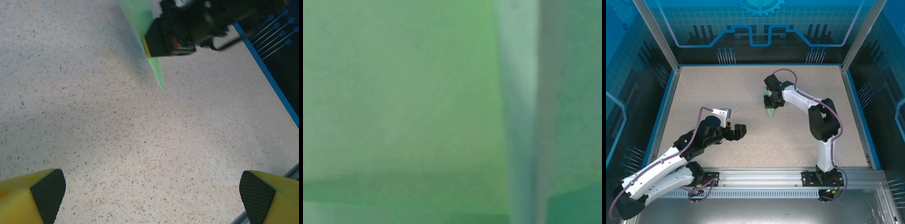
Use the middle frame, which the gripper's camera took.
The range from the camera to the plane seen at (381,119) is 78 mm.
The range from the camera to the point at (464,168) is 73 mm.
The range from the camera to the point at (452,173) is 73 mm.
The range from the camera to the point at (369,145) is 76 mm.
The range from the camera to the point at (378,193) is 72 mm.
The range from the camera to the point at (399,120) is 78 mm.
